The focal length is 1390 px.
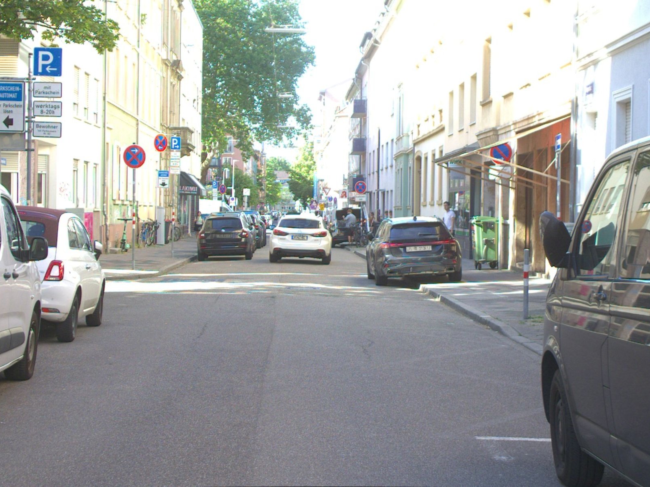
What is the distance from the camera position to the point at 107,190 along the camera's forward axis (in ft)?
146

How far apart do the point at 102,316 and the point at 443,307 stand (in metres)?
7.33

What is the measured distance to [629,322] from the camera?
633cm

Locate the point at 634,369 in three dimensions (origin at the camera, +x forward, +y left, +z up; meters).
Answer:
(6.03, -1.34, -0.54)

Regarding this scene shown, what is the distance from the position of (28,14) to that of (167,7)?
31.9m

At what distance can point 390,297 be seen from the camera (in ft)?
83.4

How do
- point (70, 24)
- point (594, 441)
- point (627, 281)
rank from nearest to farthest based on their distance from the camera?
point (627, 281) → point (594, 441) → point (70, 24)

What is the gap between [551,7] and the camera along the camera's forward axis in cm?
3158

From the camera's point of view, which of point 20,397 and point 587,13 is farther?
point 587,13

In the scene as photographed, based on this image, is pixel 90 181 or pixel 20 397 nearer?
pixel 20 397

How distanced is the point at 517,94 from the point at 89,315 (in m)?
21.6

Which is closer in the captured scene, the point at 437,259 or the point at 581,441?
the point at 581,441

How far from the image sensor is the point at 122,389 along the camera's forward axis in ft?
38.8

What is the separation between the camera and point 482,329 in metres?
18.8

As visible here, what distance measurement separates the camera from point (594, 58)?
26.7m

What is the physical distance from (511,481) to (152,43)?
48204mm

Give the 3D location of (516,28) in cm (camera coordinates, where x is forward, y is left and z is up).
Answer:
(3672, -503, 564)

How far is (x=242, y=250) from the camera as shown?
4445cm

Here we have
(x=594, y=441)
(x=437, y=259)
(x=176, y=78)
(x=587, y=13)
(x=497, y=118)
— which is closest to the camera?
(x=594, y=441)

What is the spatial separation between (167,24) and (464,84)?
18726mm

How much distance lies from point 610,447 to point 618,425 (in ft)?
0.86

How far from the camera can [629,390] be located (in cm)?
631

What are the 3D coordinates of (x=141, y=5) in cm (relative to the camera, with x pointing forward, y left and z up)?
(5162, 684, 881)
